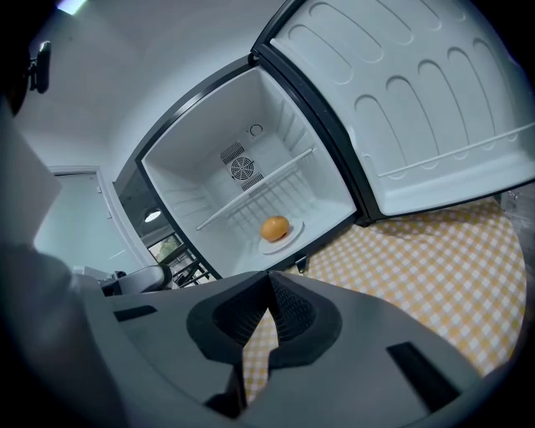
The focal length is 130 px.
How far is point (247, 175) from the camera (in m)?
0.454
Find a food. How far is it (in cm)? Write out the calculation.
Location: (276, 226)
Edge pixels: (264, 238), (285, 217)
Apparent size = sqrt((285 - 264)**2 + (238 - 217)**2) = 30 px
Real size ~ 8.5 cm
Distance = focal length * real size / apparent size = 130 * 8.5 / 30 = 36.8 cm
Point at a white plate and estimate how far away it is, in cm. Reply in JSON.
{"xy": [266, 247], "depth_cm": 36.2}
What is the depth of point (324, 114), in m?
0.179
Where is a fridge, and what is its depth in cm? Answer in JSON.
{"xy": [359, 112], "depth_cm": 14.6}
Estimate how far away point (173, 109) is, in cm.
26.6
